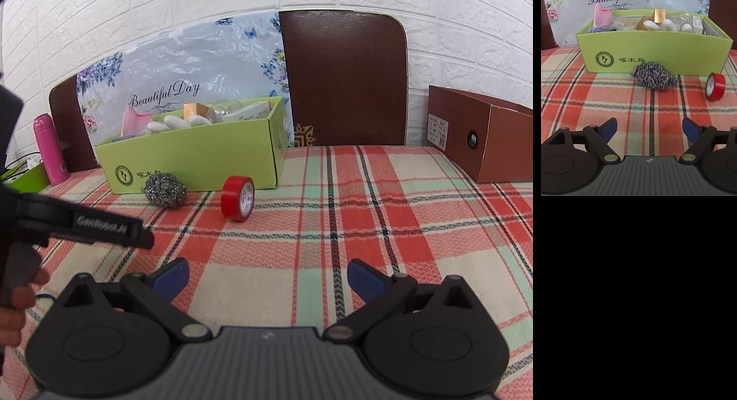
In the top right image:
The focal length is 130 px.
* **width (the steel wool scourer at pixel <654, 78>) (mm):** 43
* **range the green box at pixel <655, 51> to the steel wool scourer at pixel <654, 78> (mm):** 48
* **the steel wool scourer at pixel <654, 78> tip-to-tip length (mm):** 77
* **the steel wool scourer at pixel <654, 78> observed depth (mm):** 203
